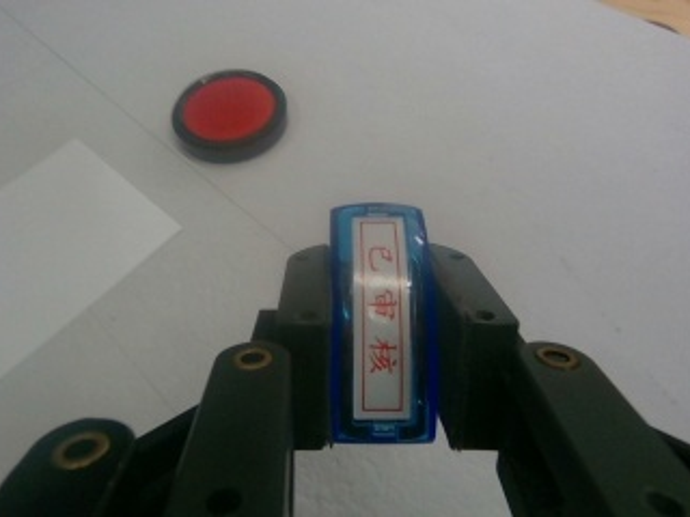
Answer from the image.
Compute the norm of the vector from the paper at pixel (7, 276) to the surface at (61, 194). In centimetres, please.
around 5.5 centimetres
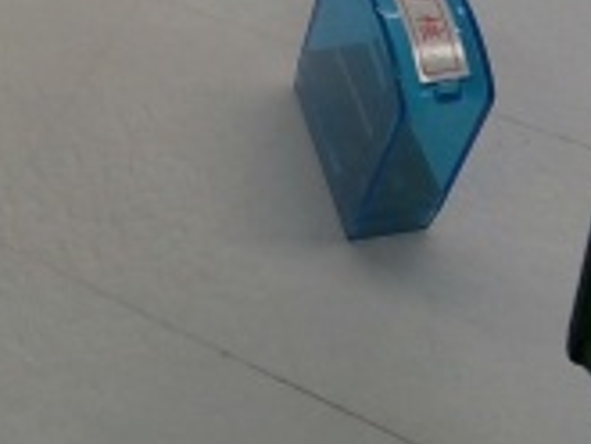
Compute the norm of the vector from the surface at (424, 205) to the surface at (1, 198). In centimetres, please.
around 10.4 centimetres
